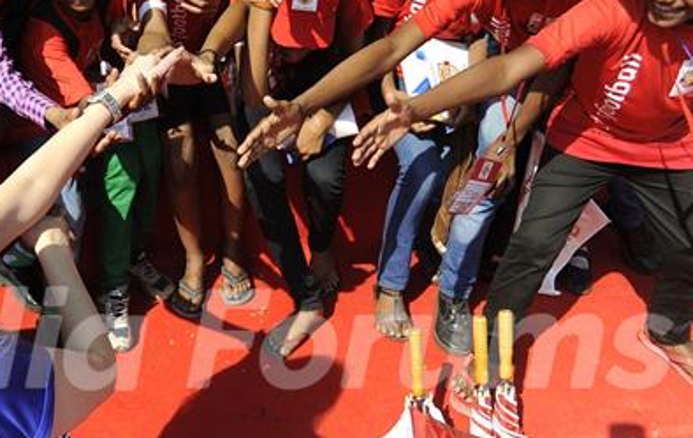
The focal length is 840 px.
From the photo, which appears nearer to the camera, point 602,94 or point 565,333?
point 602,94

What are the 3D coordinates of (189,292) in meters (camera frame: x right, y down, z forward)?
(-0.58, 0.27, 3.08)

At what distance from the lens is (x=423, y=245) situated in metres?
3.34

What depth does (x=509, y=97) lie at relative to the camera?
2.86 m

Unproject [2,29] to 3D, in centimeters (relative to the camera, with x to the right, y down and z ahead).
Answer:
(-109, -61, 255)

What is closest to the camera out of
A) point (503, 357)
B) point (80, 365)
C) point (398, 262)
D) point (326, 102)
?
point (80, 365)

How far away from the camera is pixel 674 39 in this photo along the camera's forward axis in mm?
2432

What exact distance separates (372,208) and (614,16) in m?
1.41

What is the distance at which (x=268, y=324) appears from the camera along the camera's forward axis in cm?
308

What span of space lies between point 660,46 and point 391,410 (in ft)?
4.46

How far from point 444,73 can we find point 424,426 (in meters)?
1.30

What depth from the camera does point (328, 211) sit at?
9.79ft

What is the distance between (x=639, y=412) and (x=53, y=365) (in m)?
2.07

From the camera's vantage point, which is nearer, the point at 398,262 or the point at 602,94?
the point at 602,94

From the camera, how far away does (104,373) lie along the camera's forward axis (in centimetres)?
155

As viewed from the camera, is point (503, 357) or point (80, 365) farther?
point (503, 357)

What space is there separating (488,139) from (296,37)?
745 mm

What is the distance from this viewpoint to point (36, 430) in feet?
4.32

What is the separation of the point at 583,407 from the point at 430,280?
762mm

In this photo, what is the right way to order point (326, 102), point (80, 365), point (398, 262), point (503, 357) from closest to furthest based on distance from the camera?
point (80, 365) → point (503, 357) → point (326, 102) → point (398, 262)

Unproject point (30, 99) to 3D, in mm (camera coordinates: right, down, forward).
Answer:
(-933, -354, 2387)

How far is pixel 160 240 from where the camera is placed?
338 cm

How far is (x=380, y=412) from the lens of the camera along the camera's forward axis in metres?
2.77
